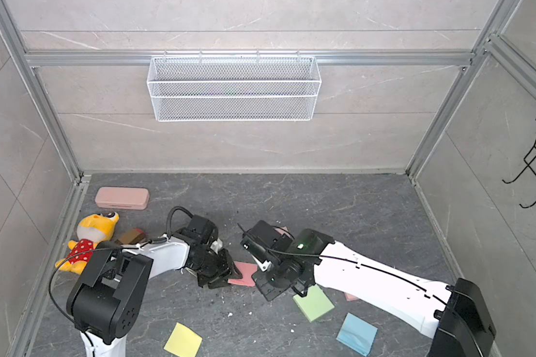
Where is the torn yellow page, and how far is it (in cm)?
(183, 342), 86.7 cm
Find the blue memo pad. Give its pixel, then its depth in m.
(359, 335), 0.866 m
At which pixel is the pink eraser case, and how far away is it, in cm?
(134, 198), 112.6 cm
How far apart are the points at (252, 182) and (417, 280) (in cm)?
76.5
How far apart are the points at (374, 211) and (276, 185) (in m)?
0.327
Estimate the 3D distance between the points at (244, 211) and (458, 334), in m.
0.752
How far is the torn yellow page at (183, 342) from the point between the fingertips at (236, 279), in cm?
21.0
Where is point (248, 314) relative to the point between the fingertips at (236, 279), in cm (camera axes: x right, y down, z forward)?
2.9, 7.9, -4.8
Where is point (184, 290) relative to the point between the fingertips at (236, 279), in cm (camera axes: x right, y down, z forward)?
-14.1, 3.1, -0.3
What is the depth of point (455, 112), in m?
1.059
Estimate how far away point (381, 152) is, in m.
1.213
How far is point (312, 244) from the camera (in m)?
0.579
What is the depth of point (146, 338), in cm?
87.4
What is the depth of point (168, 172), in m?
1.237
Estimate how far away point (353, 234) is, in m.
1.070
